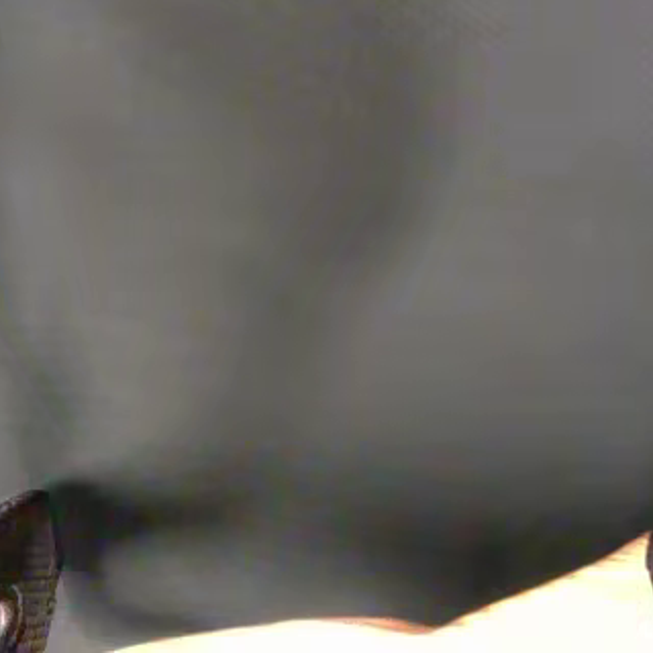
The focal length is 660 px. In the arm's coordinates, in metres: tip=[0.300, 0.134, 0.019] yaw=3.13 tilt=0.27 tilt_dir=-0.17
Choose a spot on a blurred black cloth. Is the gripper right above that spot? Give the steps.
Blurred black cloth: at (376, 225)
Where the gripper would land: (395, 458)
Offset right in the image: about -0.004 m
Offset up in the image: about 0.039 m
Image right, in the arm's axes = (cos(yaw), sin(yaw)) = (cos(3.13), sin(3.13)) = (-1.000, 0.012)
Image up, in the arm's axes = (-sin(yaw), cos(yaw)) = (-0.012, -1.000)
Move = offset right * image right + offset up * image up = -0.004 * (-1.000, 0.012) + 0.039 * (-0.012, -1.000) = (0.004, -0.039) m
New position = tip + move = (0.300, 0.134) + (0.004, -0.039) = (0.304, 0.095) m
Length of the move = sqrt(0.004^2 + (-0.039)^2) = 0.039 m
Lined up (within 0.02 m)? 0.039 >= 0.02, so no
